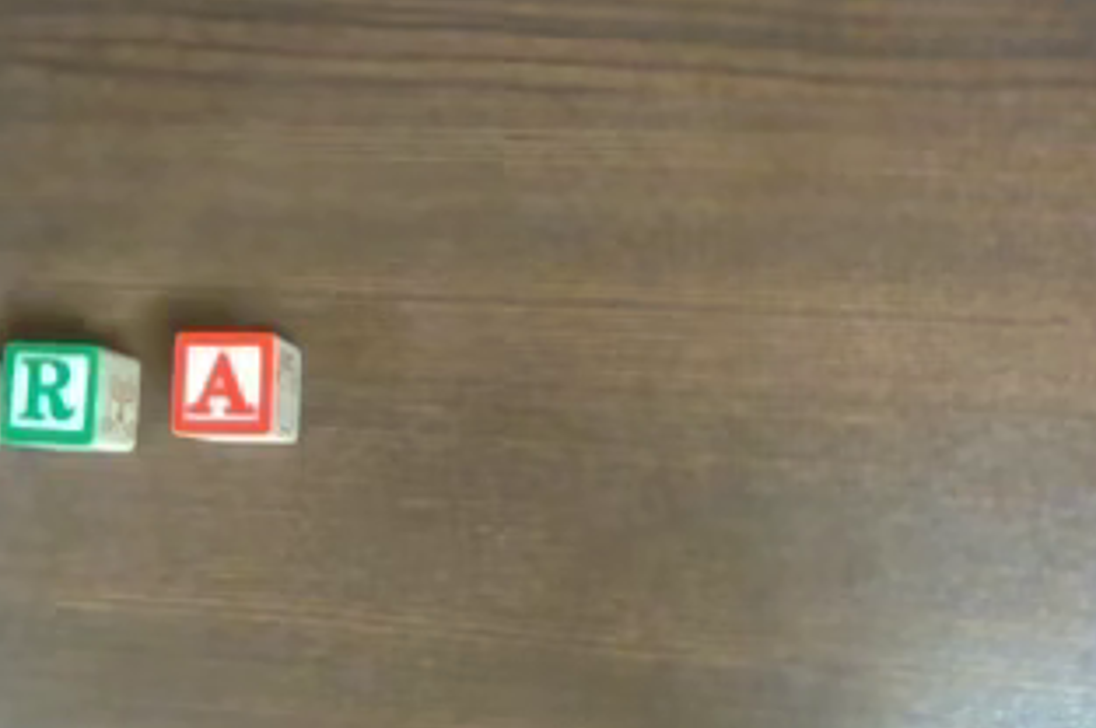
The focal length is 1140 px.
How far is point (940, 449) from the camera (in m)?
0.34
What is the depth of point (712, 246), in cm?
35.3
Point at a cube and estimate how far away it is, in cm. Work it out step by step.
Pixel: (71, 379)
Opposite edges: (5, 397), (138, 397)
Span in pixels = 138 − 5 = 133 px
Real span ≈ 3.8 cm
Depth = focal length × real span / span in pixels = 1140 × 3.8 / 133 = 32.6 cm
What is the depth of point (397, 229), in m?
0.36
